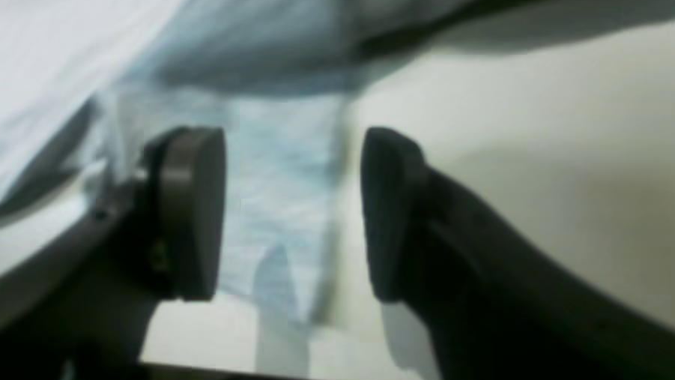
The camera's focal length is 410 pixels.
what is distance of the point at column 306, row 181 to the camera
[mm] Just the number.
166
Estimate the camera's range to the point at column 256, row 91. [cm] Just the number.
18.2
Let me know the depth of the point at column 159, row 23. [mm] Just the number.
215
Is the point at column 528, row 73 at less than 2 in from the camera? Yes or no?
No.
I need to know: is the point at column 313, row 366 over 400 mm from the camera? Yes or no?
No.
